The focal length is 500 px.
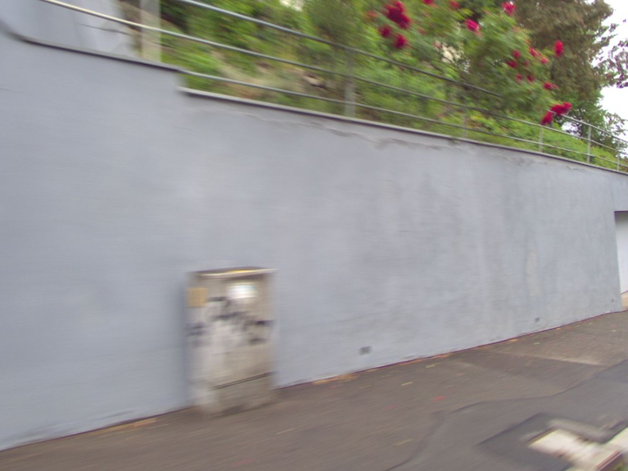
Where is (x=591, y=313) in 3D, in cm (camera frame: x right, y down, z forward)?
(521, 141, 946)

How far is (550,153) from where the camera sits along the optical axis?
879 cm

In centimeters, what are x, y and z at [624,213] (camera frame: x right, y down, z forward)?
(834, -55, 1357)

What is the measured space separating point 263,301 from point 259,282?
0.53 ft

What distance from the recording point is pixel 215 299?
12.7 ft

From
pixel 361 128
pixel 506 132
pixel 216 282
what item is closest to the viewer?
pixel 216 282

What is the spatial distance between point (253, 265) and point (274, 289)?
340 mm

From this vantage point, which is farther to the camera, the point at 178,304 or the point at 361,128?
the point at 361,128

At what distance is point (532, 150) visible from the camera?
8339 millimetres

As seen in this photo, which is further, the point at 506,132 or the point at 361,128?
the point at 506,132

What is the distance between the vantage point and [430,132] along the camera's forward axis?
6.53 metres

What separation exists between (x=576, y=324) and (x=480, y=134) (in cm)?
357

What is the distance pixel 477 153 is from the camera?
7.19 metres

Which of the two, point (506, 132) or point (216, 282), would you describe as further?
point (506, 132)

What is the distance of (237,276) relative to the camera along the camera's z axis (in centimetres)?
396

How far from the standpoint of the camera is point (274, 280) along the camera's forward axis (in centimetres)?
468

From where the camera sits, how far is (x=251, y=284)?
13.3ft

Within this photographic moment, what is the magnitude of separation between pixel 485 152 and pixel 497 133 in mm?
1291

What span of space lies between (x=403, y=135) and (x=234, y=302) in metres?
3.30

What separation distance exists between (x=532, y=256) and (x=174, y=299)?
6131mm

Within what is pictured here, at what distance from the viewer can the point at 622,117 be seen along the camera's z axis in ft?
53.8

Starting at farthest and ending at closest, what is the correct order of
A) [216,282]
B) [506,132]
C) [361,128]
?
[506,132] → [361,128] → [216,282]

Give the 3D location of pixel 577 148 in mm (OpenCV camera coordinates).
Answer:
(5605, -1790, 10770)
